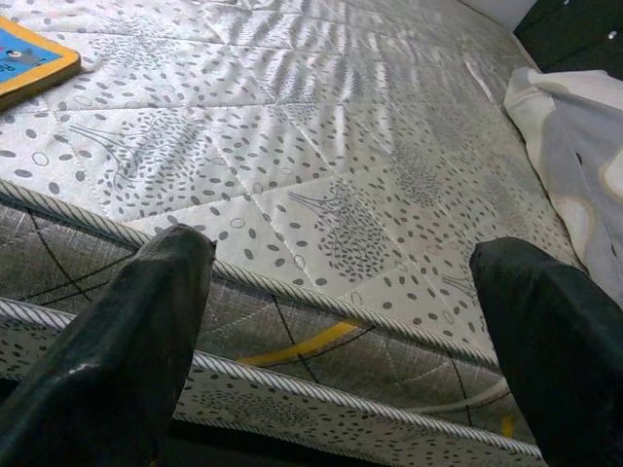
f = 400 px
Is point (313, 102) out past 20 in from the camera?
no
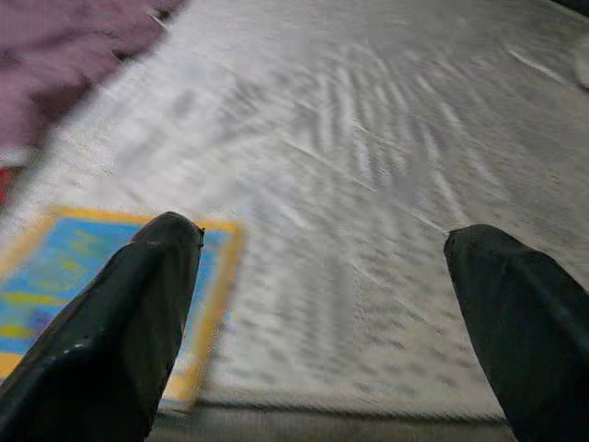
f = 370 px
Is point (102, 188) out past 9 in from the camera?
yes
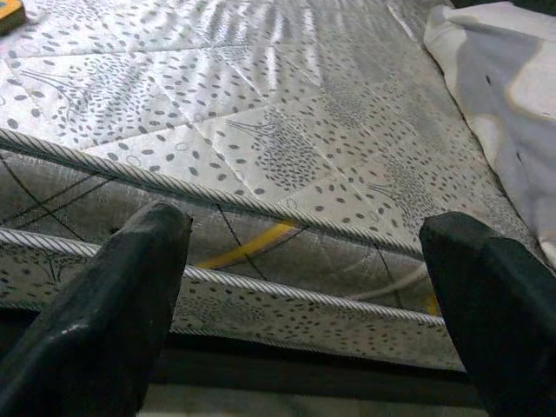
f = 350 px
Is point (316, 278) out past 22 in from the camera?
no
